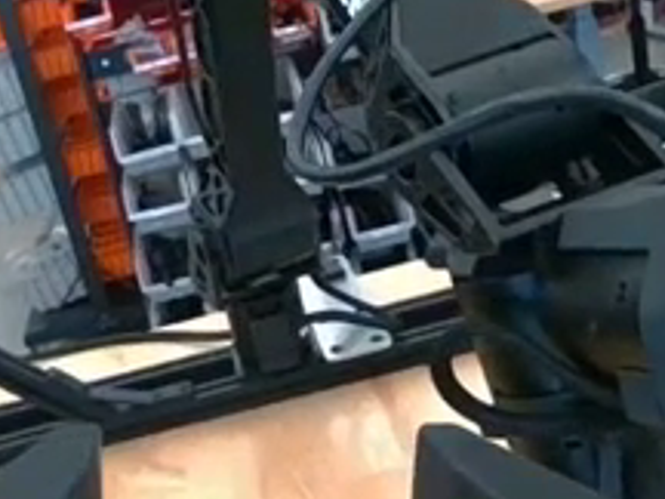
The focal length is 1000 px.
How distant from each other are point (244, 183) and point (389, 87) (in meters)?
0.289

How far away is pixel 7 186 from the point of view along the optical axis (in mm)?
2803

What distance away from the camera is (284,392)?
28.53 inches

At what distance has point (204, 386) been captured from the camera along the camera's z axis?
2.380 ft

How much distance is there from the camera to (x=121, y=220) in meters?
2.661

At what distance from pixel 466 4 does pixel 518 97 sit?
5.6 centimetres

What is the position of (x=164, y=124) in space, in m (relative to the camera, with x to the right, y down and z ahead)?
(-0.408, -0.298, 2.372)

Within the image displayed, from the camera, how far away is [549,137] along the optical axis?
35.1 centimetres

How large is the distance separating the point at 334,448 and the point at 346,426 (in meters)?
0.029

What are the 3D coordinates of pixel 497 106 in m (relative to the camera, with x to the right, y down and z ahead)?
(0.052, -0.046, 0.343)

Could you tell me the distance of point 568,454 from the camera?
1.217 ft

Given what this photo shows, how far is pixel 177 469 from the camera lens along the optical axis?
0.663 meters

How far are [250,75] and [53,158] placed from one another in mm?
2120

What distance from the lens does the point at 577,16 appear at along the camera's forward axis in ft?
8.644

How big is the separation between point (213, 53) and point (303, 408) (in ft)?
0.872

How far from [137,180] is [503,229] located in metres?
2.165

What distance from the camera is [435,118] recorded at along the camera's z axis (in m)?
0.350

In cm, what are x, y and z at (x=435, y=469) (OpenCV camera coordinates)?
(1.0, 2.2, 10.2)
